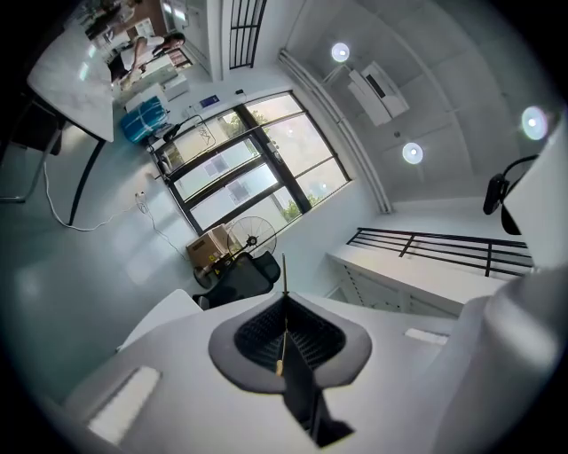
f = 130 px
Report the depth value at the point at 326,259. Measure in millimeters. Estimated at 3320 mm.
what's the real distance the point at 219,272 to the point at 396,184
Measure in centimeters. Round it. approx 560 cm
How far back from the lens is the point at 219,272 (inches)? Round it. 97 in, roughly.
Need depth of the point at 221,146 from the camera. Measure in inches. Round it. Somewhere near 110 in.
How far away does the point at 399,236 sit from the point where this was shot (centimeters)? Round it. It's roughly 235 cm from the lens.
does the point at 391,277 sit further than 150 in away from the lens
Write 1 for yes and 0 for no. 0
